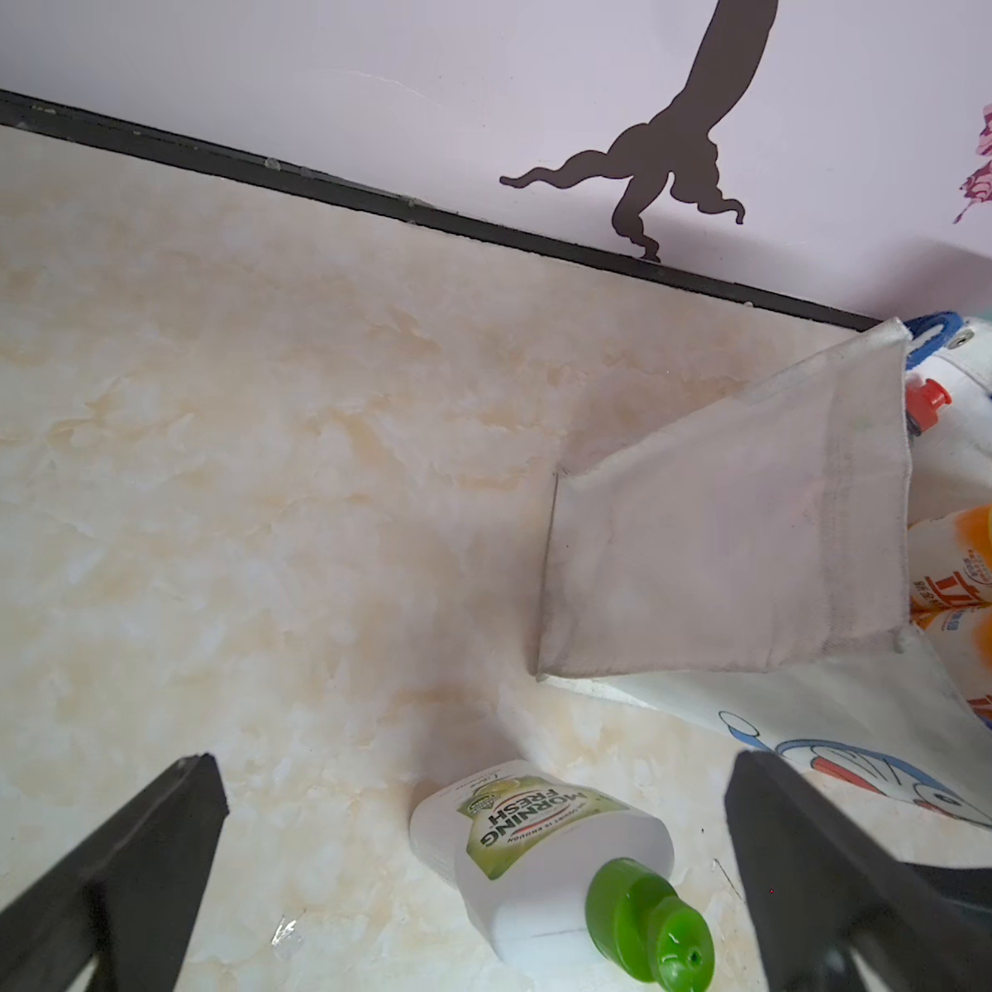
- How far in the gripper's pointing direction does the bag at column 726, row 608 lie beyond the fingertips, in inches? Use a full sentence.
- To be level with the bag at column 726, row 608, the gripper must still advance 5.5 inches.
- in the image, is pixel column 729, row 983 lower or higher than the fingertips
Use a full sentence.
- In the image, pixel column 729, row 983 appears lower than the fingertips.
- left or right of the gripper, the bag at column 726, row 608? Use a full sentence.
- In the photo, the bag at column 726, row 608 is found to the right of the gripper.
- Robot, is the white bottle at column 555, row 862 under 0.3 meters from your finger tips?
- Yes
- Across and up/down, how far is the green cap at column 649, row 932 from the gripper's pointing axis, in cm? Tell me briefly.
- It's 5.7 centimeters to the right and 11.5 centimeters down.
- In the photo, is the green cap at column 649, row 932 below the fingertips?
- Yes.
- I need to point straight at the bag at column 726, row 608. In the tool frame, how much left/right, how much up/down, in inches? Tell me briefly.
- It's 4.7 inches to the right and 3.1 inches down.
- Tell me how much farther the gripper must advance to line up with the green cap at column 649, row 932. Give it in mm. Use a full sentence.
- In the gripper's forward direction, the gap from the tips to the green cap at column 649, row 932 measures 34 millimeters.
